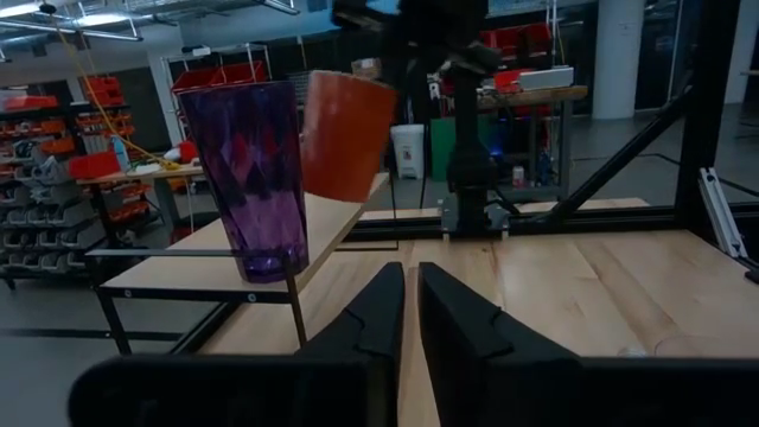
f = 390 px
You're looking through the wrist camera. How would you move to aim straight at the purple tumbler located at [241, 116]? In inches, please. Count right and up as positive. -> -4.4, 1.2
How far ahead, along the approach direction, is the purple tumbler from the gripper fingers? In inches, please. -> 7.3
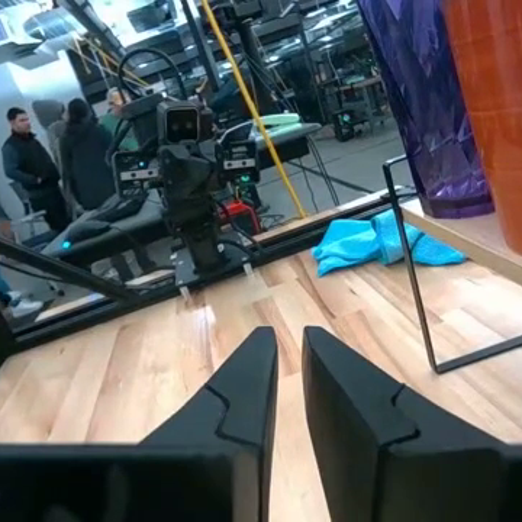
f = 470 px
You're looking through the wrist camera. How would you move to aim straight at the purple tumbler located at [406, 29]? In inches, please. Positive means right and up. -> 2.9, 3.4
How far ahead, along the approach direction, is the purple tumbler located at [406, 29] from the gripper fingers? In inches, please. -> 7.4
